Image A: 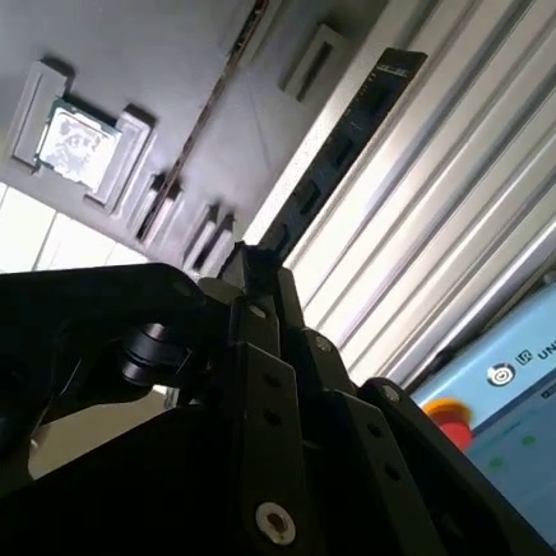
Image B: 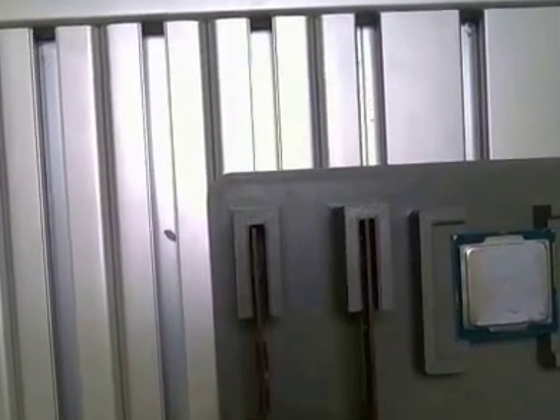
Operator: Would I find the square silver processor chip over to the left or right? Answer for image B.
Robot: right
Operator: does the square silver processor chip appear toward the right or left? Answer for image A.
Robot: left
